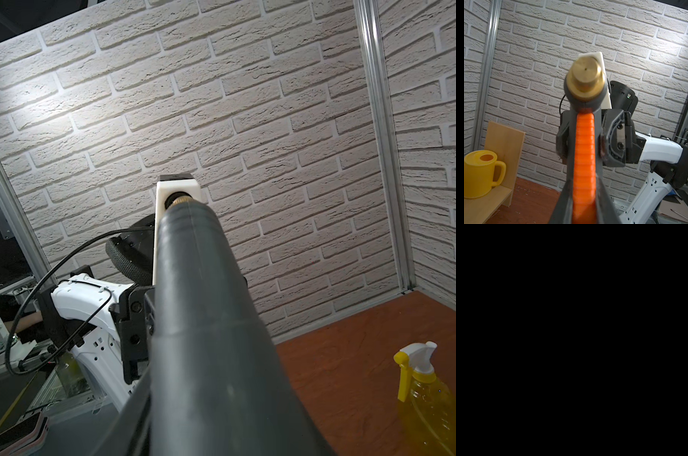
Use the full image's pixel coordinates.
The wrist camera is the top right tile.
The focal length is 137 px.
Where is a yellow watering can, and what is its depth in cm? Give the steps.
Location: (476, 174)
Edges: (469, 152), (488, 191)
Span in the image = √((488 - 469)² + (191 - 152)²) = 43 px
True span ≈ 14.6 cm
Distance = focal length · true span / span in the image = 137 · 14.6 / 43 = 46.5 cm
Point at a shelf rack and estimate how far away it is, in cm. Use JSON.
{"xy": [504, 144], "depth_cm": 51.3}
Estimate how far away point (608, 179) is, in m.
0.723
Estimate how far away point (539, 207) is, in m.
0.583
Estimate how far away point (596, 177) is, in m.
0.087
